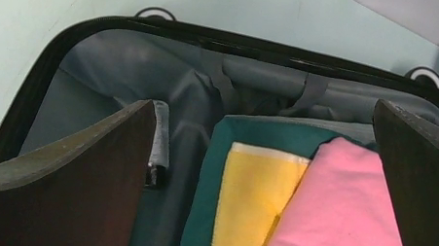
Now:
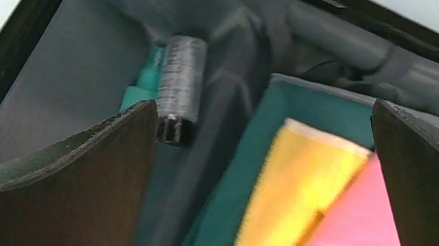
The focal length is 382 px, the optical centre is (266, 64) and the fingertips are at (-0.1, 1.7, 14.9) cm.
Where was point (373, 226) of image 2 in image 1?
[317, 215]
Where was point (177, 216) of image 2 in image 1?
out of view
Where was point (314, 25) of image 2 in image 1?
[246, 71]
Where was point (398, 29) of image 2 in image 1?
[308, 61]
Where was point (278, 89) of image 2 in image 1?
[225, 123]
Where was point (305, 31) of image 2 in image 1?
[239, 77]
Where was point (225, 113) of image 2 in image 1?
[191, 156]
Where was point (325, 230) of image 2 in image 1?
[281, 227]
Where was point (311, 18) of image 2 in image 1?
[242, 66]
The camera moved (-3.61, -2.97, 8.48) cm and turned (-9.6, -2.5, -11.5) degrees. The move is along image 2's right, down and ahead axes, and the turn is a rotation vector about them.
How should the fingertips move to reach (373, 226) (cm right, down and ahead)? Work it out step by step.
In image 1: (317, 215)
Lens distortion: small
Corrected for the turn = (317, 215) rotated by (9.6, 2.5, 11.5) degrees = (307, 154)
Parallax in y = 154 - 226 = -72 px
Pixels from centre = 154 - 64 = 90 px
Depth = (focal length × move down - pixels from centre × move ahead) / parallax = (382 × (-2.97) - 90 × 8.48) / (-72) = (-1134.54 - 763.2) / (-72) = -1897.74 / (-72) = 26.4 cm
Right of the camera = (x - centre x) × depth / focal length = (373 - 266) × 26.4 / 382 = 7.4 cm
Down from the camera = (y - centre y) × depth / focal length = (226 - 64) × 26.4 / 382 = 11.2 cm
Offset = (right, down, depth) - fingertips = (7.4, 11.2, 26.4) - (-0.1, 1.7, 14.9) = (7.5, 9.5, 11.5) cm
Between the fingers? no
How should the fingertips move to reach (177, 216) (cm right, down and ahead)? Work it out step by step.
In image 1: out of view, so can't triangulate
Depth ≈ 30.3 cm
Right of the camera = (x - centre x) × depth / focal length = (177 - 266) × 30.3 / 382 = -7.1 cm
Down from the camera = (y - centre y) × depth / focal length = (216 - 64) × 30.3 / 382 = 12.1 cm
Offset = (right, down, depth) - fingertips = (-7.1, 12.1, 30.3) - (-0.1, 1.7, 14.9) = (-7.0, 10.4, 15.4) cm
Between the fingers? no
